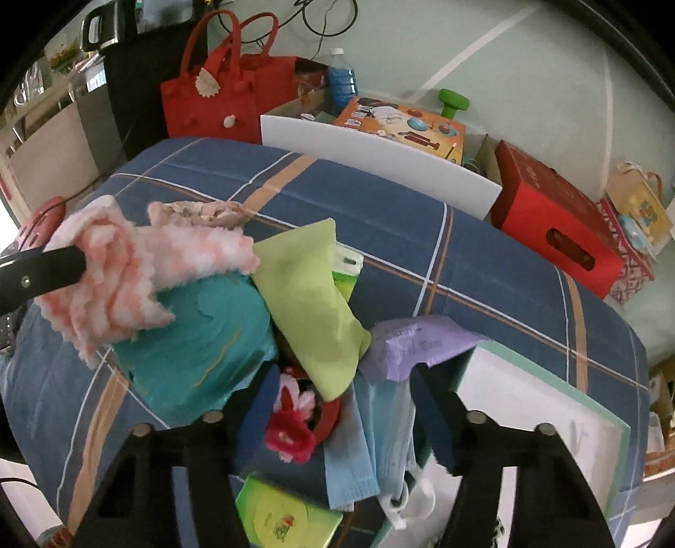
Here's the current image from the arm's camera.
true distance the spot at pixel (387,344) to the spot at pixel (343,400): 5 cm
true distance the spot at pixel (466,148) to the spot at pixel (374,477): 68 cm
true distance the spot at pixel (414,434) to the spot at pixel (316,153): 40 cm
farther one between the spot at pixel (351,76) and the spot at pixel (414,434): The spot at pixel (351,76)
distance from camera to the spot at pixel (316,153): 37 cm
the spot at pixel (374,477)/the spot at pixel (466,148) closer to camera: The spot at pixel (374,477)
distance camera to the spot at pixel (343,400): 16 cm
